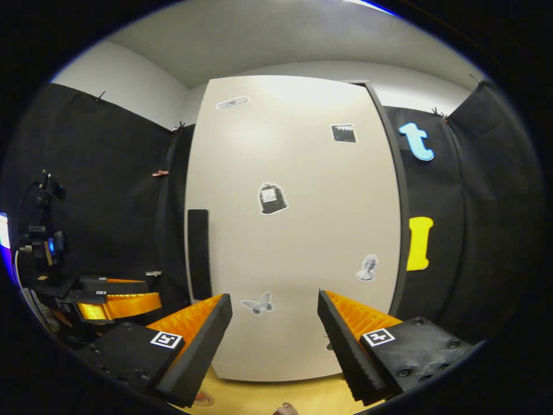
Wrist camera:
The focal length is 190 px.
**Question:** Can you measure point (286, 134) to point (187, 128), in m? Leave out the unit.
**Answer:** 1.087

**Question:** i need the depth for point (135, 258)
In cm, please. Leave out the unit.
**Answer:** 75.7

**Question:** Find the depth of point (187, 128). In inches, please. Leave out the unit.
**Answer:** 41.7

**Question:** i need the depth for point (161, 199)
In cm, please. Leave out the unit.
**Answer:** 96.4

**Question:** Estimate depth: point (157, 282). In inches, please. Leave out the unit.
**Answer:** 33.5

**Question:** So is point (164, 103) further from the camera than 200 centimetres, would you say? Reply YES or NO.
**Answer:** NO.

